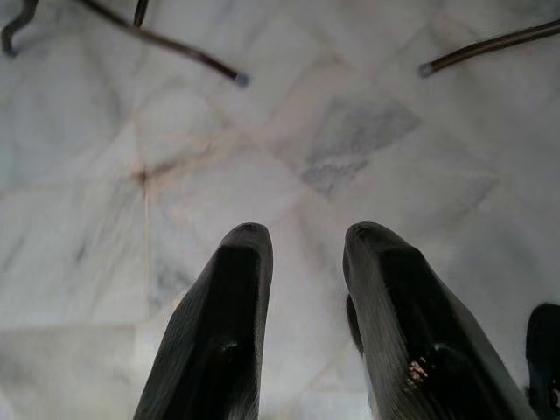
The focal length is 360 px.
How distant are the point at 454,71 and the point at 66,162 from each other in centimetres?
94.3

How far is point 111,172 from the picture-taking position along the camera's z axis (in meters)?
0.82

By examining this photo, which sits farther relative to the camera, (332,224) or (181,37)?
(181,37)

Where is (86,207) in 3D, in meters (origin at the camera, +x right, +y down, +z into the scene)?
(-0.458, -0.003, 0.818)

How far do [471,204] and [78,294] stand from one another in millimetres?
863

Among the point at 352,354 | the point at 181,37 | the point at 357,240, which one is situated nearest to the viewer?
the point at 357,240

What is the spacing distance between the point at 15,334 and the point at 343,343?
2.425 feet

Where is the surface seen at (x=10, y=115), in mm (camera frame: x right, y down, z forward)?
(-696, -241, 898)

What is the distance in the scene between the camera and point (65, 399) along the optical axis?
2.452ft

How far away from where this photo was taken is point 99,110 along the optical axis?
2.810 feet

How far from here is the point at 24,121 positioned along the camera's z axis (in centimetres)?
88.8

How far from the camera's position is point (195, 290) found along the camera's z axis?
0.07 metres

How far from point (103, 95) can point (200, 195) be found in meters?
0.37

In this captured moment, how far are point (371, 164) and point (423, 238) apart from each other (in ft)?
0.58

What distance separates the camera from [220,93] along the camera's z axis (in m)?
0.82

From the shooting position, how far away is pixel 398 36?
821 millimetres

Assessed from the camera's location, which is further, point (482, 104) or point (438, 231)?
point (482, 104)

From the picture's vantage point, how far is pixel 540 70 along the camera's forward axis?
0.82m

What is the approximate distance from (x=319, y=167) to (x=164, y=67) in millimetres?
459

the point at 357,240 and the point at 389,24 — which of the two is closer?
the point at 357,240

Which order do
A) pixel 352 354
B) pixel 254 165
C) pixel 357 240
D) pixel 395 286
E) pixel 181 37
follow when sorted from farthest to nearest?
pixel 181 37, pixel 254 165, pixel 352 354, pixel 357 240, pixel 395 286

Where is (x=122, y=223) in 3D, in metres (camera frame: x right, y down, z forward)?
(-0.361, 0.032, 0.790)

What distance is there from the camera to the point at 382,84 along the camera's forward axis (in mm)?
788
